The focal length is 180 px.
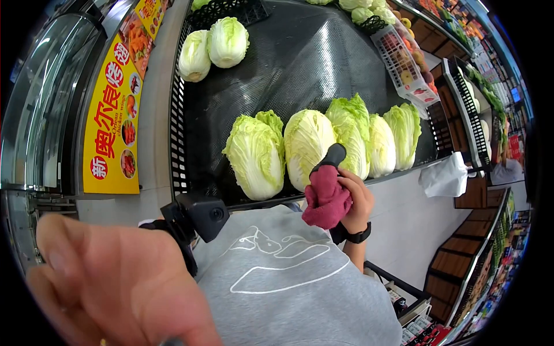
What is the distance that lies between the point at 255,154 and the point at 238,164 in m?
0.052

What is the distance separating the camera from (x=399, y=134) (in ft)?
1.601

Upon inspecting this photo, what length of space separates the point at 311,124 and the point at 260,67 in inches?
11.39

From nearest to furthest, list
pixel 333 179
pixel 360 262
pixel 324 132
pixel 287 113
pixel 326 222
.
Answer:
1. pixel 326 222
2. pixel 333 179
3. pixel 360 262
4. pixel 324 132
5. pixel 287 113

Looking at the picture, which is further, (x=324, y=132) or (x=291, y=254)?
(x=324, y=132)

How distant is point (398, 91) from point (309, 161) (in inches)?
18.88

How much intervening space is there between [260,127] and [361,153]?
286 millimetres

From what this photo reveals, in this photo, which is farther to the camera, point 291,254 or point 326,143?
point 326,143

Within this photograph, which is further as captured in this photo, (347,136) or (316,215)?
(347,136)

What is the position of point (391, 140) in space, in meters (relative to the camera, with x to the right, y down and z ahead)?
(0.404, -0.075, 0.473)

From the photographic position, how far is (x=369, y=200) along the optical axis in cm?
27.3

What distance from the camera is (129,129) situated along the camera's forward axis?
105.8 centimetres

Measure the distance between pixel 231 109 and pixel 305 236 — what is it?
0.442 metres

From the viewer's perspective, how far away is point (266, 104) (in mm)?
527

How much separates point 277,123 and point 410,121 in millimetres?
477

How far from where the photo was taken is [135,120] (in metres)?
1.149

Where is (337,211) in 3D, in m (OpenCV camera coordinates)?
(0.100, 0.069, 0.234)

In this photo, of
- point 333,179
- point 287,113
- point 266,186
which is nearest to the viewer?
point 333,179

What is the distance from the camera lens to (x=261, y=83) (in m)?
0.531

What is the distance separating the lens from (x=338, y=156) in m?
0.326

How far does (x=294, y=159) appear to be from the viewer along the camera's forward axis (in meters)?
0.457

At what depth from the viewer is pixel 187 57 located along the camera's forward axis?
1.624 feet

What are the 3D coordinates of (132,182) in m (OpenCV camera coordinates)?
(-1.002, 0.143, 1.023)
